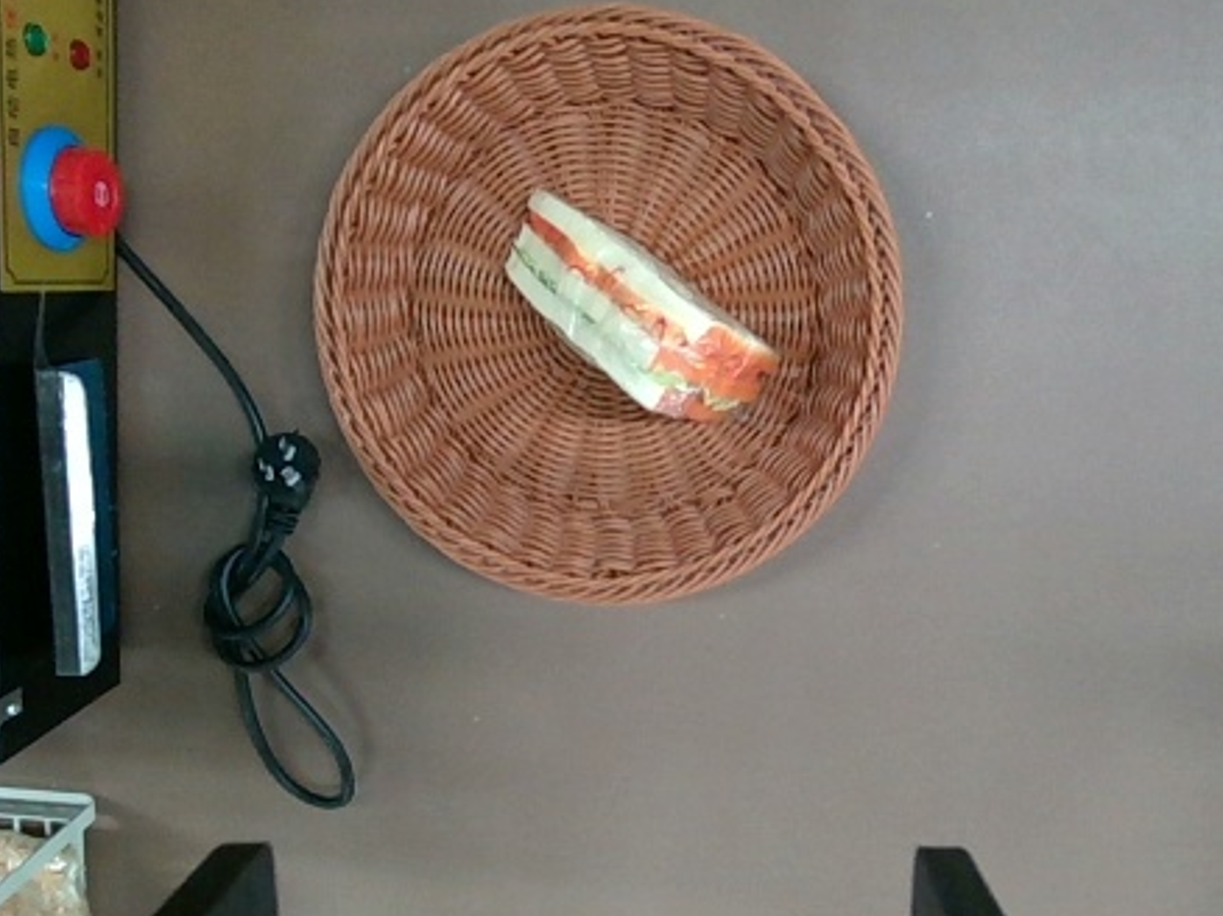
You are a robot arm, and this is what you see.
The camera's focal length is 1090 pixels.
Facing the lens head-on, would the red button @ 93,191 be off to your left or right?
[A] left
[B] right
B
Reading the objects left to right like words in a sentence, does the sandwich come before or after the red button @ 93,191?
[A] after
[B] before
A
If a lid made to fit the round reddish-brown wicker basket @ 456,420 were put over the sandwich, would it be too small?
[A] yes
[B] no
B
